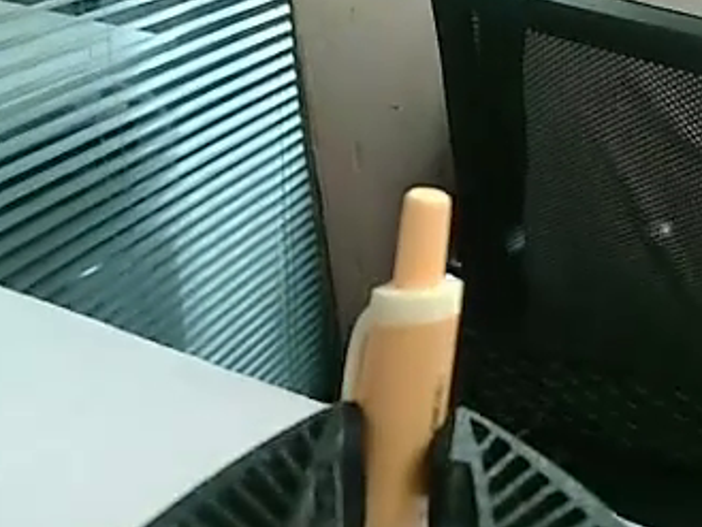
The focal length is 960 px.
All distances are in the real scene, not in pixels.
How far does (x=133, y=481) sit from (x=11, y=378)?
117mm

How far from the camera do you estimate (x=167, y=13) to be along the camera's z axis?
104.4cm

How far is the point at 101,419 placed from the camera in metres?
0.55

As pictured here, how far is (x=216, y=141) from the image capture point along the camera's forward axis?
114.6 centimetres

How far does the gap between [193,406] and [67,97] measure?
1.672ft

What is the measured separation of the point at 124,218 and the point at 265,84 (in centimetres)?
25.6

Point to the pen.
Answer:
[417, 321]

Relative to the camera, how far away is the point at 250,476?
116 mm

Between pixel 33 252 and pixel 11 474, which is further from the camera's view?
pixel 33 252

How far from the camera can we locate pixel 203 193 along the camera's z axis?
1.15 meters

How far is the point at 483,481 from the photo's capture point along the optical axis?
0.12m

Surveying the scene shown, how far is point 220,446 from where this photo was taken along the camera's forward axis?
20.78 inches

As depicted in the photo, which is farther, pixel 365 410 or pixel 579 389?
pixel 579 389

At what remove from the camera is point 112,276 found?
105.6 cm

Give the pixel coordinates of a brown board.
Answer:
(372,24)

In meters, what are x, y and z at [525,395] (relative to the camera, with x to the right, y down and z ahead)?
(0.135, 0.102, 0.731)

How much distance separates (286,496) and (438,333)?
33mm

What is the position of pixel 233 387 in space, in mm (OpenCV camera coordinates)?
(-69, 73, 572)

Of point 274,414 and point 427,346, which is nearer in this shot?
point 427,346
